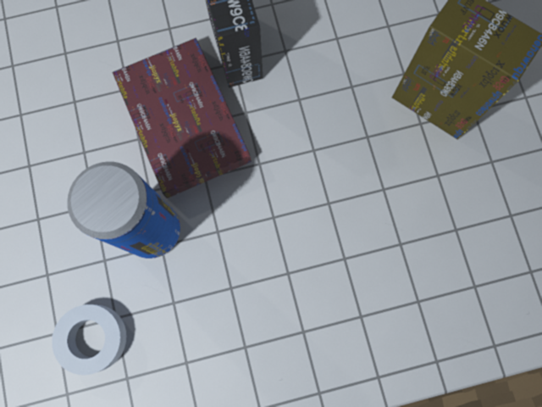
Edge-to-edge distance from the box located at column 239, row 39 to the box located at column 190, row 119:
0.4 inches
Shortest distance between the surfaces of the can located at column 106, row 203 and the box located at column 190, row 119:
0.2 inches
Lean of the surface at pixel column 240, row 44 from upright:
0 deg
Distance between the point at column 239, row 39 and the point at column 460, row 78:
7.0 inches
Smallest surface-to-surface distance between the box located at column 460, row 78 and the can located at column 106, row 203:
9.1 inches
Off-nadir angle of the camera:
12 deg
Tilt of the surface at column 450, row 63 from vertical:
0 deg
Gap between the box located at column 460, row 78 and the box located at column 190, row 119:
5.8 inches
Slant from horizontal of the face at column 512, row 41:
0 deg
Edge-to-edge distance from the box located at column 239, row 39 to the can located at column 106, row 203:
5.0 inches
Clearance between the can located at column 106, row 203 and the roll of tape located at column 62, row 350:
2.0 inches
